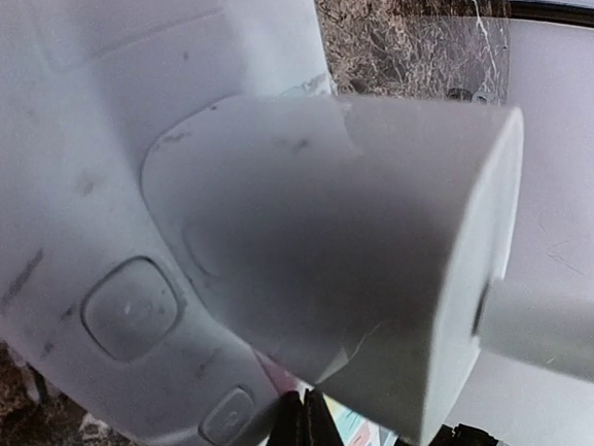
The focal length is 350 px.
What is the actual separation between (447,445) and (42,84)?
0.642 m

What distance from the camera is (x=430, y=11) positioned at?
0.595 feet

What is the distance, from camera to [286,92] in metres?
0.063

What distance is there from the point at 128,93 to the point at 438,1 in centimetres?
22.7

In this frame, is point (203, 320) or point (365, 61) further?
point (365, 61)

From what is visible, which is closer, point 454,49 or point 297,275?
point 297,275

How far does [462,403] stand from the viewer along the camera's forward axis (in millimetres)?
678

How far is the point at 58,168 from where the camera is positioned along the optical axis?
0.117ft

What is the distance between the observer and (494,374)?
632mm

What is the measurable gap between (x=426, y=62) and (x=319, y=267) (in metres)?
0.197

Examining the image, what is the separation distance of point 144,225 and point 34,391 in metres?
0.060

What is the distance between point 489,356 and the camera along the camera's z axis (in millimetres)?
640

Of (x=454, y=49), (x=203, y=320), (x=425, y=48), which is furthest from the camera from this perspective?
(x=454, y=49)

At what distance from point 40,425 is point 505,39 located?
63.1cm

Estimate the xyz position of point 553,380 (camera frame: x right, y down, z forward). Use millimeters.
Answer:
(528, 327, 545)

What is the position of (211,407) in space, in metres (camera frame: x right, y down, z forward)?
(-0.019, 0.040, 0.069)

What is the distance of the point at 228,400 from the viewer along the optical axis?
0.238ft

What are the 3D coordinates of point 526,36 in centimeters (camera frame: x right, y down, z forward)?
(43.8, -35.2, 50.8)

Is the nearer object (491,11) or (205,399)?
(205,399)

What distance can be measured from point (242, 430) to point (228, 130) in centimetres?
7.4

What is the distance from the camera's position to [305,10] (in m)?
0.060

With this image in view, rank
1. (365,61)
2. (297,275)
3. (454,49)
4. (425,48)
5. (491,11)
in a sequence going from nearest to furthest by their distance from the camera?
(297,275), (365,61), (425,48), (454,49), (491,11)

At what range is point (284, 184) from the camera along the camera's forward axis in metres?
0.038
